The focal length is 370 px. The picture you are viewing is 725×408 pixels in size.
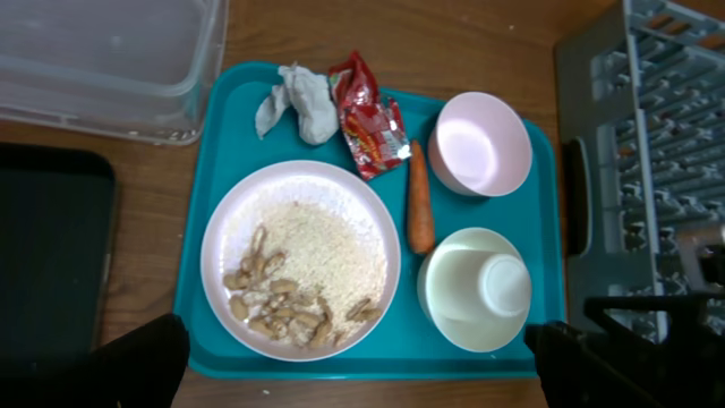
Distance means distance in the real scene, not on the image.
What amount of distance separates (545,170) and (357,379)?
1.106 ft

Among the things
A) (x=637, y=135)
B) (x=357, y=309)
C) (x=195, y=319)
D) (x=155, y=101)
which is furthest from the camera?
(x=637, y=135)

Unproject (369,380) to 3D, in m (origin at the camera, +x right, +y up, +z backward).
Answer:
(0.006, -0.171, -0.358)

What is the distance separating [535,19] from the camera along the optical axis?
53.3 cm

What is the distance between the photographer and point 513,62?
1.648 feet

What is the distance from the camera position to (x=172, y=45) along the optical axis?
1.199ft

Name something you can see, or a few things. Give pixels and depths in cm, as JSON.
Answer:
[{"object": "black tray", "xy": [50, 262], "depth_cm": 29.9}]

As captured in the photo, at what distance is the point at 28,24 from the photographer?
0.33 metres

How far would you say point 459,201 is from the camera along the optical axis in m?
0.43

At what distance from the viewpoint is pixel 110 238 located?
310mm

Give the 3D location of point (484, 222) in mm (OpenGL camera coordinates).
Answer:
(141, -21, -432)

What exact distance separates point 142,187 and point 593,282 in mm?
487

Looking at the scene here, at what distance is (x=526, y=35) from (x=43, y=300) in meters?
0.63

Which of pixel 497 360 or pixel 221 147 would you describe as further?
pixel 497 360

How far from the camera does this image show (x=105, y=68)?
343 millimetres

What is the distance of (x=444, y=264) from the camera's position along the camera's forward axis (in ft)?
1.15

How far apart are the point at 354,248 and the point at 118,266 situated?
0.21 metres
